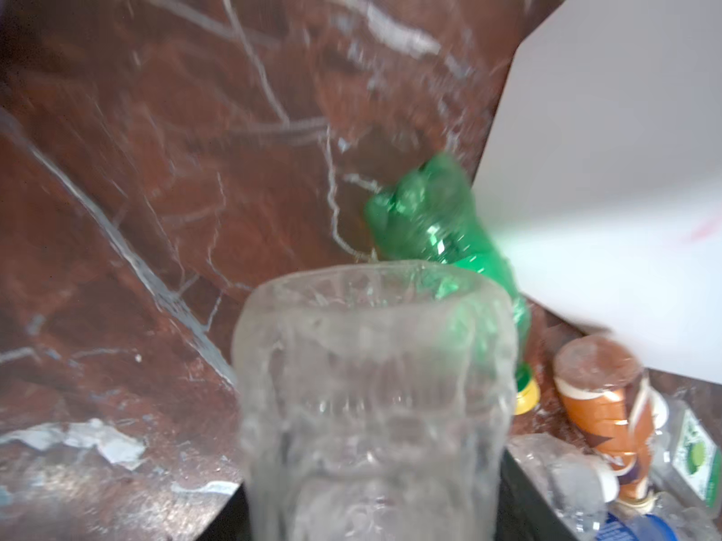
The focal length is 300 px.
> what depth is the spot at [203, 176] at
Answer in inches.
6.6 inches.
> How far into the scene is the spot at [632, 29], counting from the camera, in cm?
14.5 centimeters from the camera.
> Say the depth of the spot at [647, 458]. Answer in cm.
Its depth is about 21.3 centimeters.
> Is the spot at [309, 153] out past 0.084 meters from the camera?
Yes
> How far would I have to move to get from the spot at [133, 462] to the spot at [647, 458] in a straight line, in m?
approx 0.334 meters
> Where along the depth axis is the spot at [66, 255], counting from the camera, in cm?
It's about 14.8 centimeters away.
